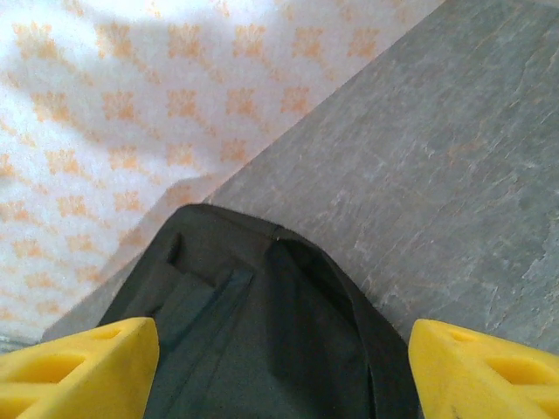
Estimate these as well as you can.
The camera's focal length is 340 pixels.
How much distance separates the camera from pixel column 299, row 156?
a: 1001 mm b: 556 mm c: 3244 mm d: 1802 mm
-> b
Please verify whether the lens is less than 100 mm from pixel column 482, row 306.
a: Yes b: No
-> b
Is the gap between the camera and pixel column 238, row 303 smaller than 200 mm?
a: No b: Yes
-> a
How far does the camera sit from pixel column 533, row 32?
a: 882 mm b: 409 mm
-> b
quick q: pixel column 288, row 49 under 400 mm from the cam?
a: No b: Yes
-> a
